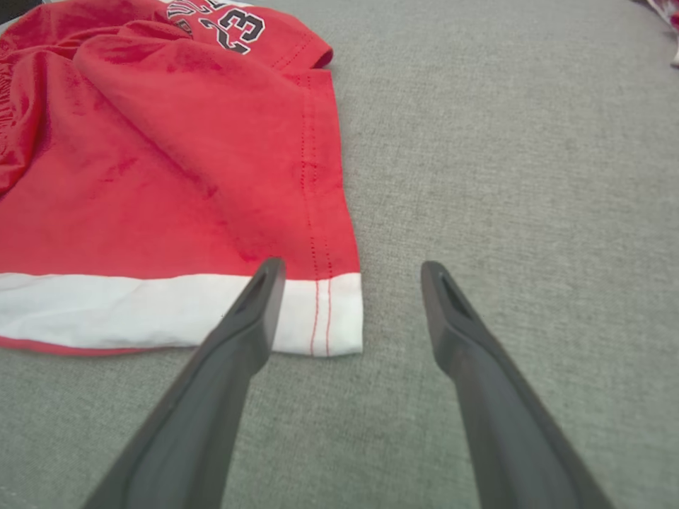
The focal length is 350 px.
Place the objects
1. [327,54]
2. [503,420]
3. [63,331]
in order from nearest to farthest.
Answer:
1. [503,420]
2. [63,331]
3. [327,54]

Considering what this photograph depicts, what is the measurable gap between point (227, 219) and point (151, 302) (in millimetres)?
45

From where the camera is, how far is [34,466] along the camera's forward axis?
0.114m

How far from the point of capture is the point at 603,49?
0.197m

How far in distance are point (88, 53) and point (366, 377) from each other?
223 mm

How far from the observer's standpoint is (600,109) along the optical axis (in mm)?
164

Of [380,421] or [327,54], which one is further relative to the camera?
[327,54]

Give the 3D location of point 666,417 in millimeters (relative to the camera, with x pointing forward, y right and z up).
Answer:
(95, 97, -49)

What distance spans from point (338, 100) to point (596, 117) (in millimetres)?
133

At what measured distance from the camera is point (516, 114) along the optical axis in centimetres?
16.8

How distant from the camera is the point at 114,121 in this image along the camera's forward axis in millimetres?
200

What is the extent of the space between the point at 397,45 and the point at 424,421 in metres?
0.224

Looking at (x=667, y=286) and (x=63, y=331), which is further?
(x=63, y=331)

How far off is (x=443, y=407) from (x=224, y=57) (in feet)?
0.617

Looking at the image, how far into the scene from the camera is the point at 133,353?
5.22 inches

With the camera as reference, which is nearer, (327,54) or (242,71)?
(242,71)

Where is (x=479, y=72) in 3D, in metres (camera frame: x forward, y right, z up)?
(0.194, 0.081, 0.106)

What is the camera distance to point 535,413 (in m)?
0.060

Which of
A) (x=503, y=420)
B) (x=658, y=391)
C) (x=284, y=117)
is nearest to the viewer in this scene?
(x=503, y=420)

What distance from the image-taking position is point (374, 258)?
5.39 inches

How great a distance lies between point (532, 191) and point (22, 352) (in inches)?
8.64

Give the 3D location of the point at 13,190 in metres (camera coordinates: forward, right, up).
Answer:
(0.193, -0.181, 0.036)

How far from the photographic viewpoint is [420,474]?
0.099 metres
